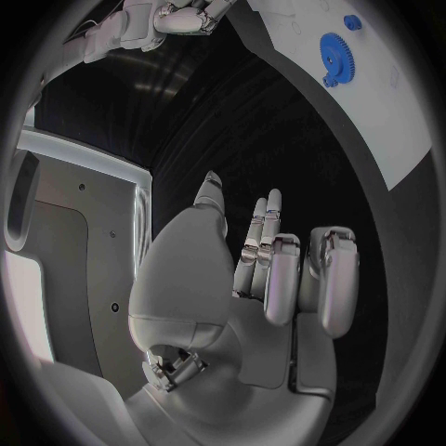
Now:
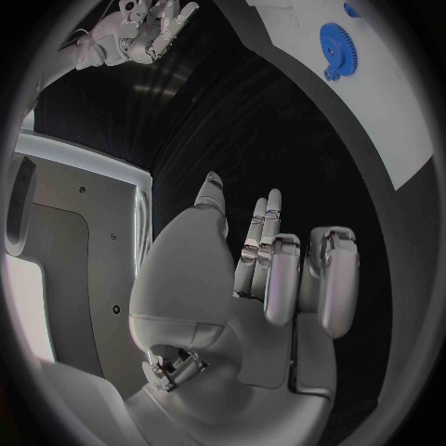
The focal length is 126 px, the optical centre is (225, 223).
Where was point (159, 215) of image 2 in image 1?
[158, 213]
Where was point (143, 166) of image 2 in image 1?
[143, 165]
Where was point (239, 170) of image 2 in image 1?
[239, 170]
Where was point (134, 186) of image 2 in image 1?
[133, 184]
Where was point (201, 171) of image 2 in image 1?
[201, 170]
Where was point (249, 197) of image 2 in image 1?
[249, 197]
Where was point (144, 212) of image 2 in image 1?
[143, 210]
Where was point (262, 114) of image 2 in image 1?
[262, 116]
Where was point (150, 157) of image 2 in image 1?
[150, 156]
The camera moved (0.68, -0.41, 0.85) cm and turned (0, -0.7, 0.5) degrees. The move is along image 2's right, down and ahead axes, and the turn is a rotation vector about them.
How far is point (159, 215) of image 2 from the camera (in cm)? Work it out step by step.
Same point in image 1: (158, 213)
Lens distortion: too large to triangulate
Estimated depth ≈ 107.4 cm
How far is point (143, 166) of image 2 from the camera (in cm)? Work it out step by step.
Same point in image 1: (143, 165)
Lens distortion: too large to triangulate
Estimated depth ≈ 120.4 cm
